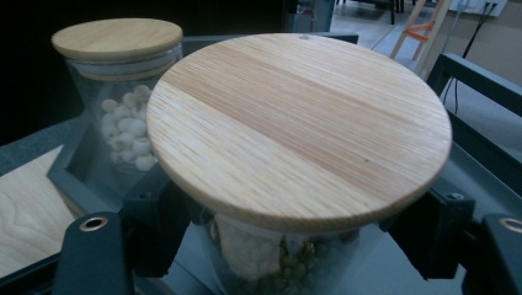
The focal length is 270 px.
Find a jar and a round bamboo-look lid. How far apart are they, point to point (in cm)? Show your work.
Jar: pixel (120, 52), depth ≈ 12.3 cm
Round bamboo-look lid: pixel (299, 128), depth ≈ 6.8 cm
Gap in the image plane ≈ 8.5 cm
Depth gap = 12.3 - 6.8 = 5.5 cm
Straight-line distance = √(gap in the image plane² + depth gap²) = √(8.5² + 5.5²) = 10.1 cm
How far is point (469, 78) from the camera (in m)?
0.202
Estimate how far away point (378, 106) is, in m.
0.074
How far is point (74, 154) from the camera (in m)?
0.166
